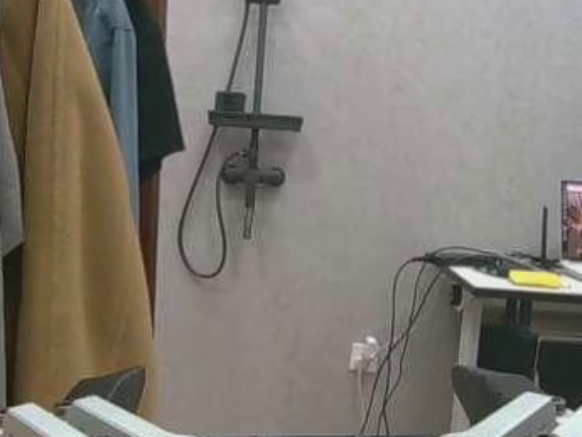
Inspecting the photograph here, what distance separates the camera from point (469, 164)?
2.065 meters

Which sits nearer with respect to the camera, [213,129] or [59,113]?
[59,113]

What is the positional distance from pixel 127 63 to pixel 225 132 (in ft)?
4.219

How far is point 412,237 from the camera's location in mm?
2085

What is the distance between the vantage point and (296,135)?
2.049 meters

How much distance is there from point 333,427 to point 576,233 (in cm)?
95.0

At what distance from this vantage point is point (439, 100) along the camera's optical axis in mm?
2044

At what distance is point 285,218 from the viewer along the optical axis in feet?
6.802

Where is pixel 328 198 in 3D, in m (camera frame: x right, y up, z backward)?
(0.113, 0.062, -2.069)

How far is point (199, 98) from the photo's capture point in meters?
2.033

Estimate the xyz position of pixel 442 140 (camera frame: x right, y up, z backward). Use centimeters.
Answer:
(46.3, 23.7, -205.6)

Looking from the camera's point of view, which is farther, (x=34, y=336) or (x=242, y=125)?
(x=242, y=125)

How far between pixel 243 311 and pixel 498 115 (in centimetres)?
99.2

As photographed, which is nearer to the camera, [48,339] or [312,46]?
[48,339]

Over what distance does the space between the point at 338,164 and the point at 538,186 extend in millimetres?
623

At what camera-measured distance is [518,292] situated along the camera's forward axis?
5.194ft

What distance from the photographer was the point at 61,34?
604 mm

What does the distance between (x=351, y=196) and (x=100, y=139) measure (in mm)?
1486

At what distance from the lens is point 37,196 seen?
0.585 metres

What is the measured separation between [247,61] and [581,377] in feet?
4.150

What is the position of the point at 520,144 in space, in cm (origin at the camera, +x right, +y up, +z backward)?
(70.1, 22.7, -206.1)
